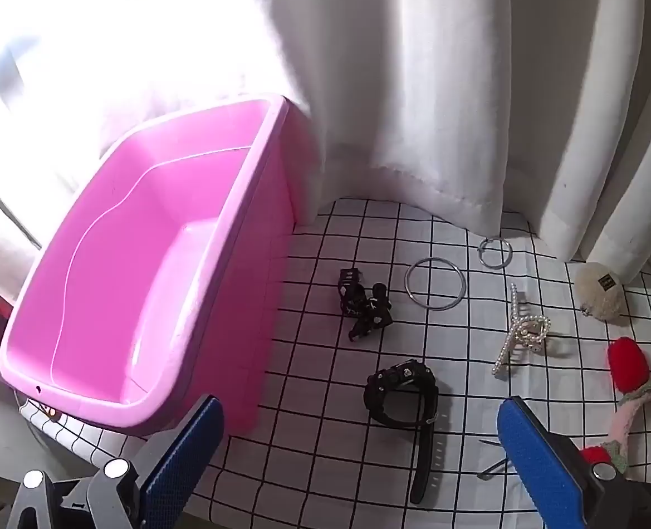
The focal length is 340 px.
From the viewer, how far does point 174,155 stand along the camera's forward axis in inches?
16.50

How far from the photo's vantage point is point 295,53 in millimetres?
294

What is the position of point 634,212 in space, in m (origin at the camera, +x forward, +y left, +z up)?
(0.263, -0.338, 0.071)

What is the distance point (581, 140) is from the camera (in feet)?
0.83

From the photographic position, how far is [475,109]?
0.888 ft

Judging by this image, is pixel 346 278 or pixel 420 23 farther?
pixel 346 278

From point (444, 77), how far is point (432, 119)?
0.06 meters

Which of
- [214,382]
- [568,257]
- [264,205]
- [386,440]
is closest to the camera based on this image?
[214,382]

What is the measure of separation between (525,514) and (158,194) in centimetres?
59.6

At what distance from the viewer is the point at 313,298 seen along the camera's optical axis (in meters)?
0.40

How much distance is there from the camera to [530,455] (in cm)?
7.2

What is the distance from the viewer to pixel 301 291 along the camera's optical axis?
16.17 inches

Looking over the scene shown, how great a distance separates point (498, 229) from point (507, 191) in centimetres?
6.6

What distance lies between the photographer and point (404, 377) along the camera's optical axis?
27.6cm

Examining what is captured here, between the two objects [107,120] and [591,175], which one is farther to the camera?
[107,120]

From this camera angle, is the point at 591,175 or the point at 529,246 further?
the point at 529,246

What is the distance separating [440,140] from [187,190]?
34.4 cm

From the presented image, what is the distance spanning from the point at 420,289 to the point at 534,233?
0.19 meters

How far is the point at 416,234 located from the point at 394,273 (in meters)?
0.07

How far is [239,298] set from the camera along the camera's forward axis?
27.4 cm

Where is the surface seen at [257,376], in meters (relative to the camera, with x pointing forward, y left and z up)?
(0.326, 0.070, -0.111)

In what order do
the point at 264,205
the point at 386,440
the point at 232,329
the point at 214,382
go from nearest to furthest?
the point at 214,382, the point at 232,329, the point at 386,440, the point at 264,205

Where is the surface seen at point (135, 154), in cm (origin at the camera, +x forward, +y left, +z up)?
(40.3, 26.3, 15.6)
